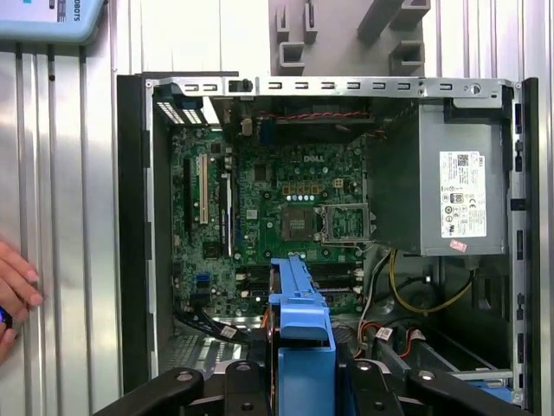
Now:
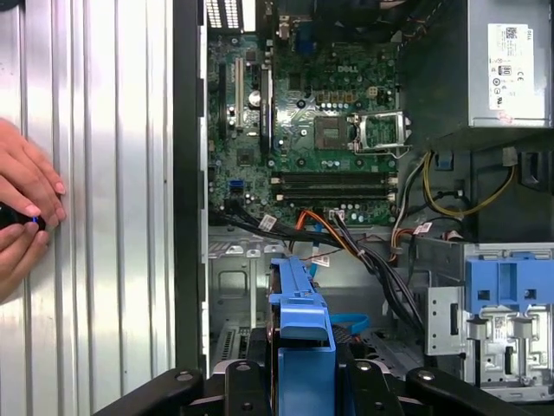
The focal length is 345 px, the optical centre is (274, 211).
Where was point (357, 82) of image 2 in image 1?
[323, 173]
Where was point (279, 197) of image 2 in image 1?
[244, 293]
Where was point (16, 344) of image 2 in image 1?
out of view
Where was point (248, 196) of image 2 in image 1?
[214, 291]
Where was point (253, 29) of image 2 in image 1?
[216, 122]
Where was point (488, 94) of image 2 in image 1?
[440, 222]
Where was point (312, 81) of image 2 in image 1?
[277, 171]
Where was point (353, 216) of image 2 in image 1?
hidden
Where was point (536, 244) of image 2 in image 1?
[488, 373]
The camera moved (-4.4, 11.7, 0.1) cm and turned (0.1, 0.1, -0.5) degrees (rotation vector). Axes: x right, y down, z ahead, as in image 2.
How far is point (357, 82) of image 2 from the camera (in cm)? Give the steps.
Same point in image 1: (323, 173)
Lens distortion: small
With the camera's turn undone = (323, 173) rotated by (-0.1, -0.1, 0.5) degrees = (323, 174)
Parallax in y = 174 − 82 = 92 px
Pixels from centre = 174 − 211 = -37 px
Depth = (focal length × move down − pixels from centre × move ahead) ÷ parallax = (345 × 11.7 − (-37) × 0.1) ÷ 92 = (4036.5 − (-3.7)) ÷ 92 = 4040.2 ÷ 92 = 43.9 cm
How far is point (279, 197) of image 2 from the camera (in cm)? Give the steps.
Same point in image 1: (244, 293)
Lens distortion: small
With the camera's turn undone = (244, 293) rotated by (-0.1, -0.1, 0.5) degrees = (243, 293)
Parallax in y = 293 − 197 = 96 px
Pixels from centre = 293 − 211 = 82 px
Depth = (focal length × move down − pixels from centre × move ahead) ÷ parallax = (345 × 11.7 − 82 × 0.1) ÷ 96 = (4036.5 − 8.2) ÷ 96 = 4028.3 ÷ 96 = 42.0 cm
